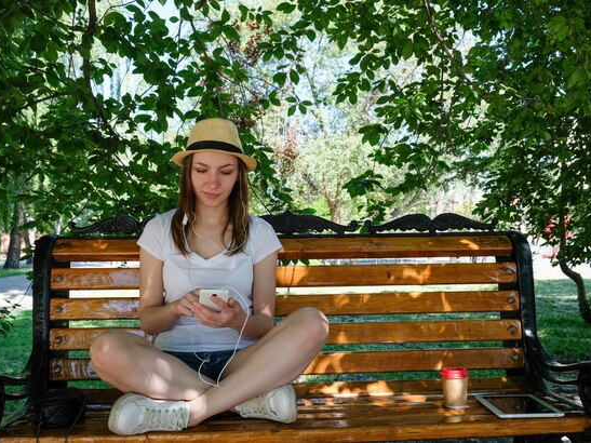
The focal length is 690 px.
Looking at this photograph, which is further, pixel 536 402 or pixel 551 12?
pixel 551 12

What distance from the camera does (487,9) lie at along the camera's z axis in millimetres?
5078

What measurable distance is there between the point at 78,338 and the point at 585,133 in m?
4.49

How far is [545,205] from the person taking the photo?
20.0ft

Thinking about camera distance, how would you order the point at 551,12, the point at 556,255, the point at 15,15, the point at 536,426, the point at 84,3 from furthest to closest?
the point at 556,255 > the point at 551,12 > the point at 84,3 > the point at 15,15 > the point at 536,426

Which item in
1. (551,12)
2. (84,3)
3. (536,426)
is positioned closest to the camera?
(536,426)

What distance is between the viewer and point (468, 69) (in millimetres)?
4653

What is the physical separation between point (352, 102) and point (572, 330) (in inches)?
229

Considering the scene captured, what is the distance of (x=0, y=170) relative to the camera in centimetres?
407

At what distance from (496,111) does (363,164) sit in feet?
59.5

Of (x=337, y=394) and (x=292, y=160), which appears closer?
(x=337, y=394)

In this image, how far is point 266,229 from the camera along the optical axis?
10.0 ft

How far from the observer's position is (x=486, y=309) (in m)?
3.38

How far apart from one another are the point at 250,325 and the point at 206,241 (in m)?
0.45

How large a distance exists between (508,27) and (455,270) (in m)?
2.28

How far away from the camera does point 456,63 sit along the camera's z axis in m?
4.51

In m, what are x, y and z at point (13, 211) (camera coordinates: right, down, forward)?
(-6.84, -0.25, 16.81)

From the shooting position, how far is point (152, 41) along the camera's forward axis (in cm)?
404

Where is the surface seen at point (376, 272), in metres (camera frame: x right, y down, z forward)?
(0.40, 0.25, 3.38)

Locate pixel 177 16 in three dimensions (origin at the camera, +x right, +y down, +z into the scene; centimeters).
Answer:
(-84, -146, 493)

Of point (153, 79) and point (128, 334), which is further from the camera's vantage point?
point (153, 79)

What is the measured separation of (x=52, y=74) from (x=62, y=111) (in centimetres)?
80

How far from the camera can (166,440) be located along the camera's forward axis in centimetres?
237
